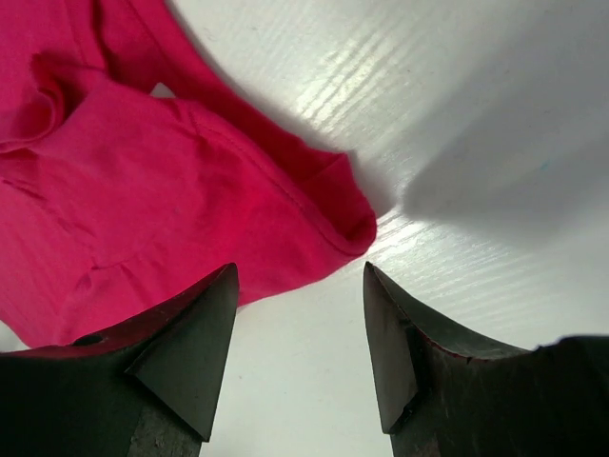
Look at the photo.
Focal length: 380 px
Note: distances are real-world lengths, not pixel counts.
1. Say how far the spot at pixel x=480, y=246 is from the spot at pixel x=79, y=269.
327 millimetres
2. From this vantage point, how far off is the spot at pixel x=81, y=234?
289 millimetres
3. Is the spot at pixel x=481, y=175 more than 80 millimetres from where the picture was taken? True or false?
True
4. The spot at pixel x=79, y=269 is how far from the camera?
328 millimetres
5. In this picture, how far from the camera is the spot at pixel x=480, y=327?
173 millimetres
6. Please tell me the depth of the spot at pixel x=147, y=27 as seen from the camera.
168 millimetres
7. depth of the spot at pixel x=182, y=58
168 millimetres
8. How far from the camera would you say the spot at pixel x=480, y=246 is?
153 millimetres
